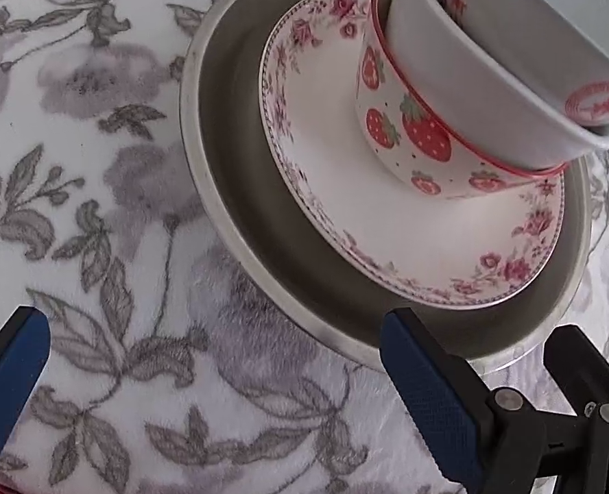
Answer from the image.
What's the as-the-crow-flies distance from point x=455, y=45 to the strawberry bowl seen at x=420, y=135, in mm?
42 millimetres

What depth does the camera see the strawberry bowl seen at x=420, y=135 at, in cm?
14.8 centimetres

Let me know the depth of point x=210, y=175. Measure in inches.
5.9 inches

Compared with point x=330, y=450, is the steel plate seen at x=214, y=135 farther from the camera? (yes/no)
no

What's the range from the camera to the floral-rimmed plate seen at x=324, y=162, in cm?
18.8 centimetres

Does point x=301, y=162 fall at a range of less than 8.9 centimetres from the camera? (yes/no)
no

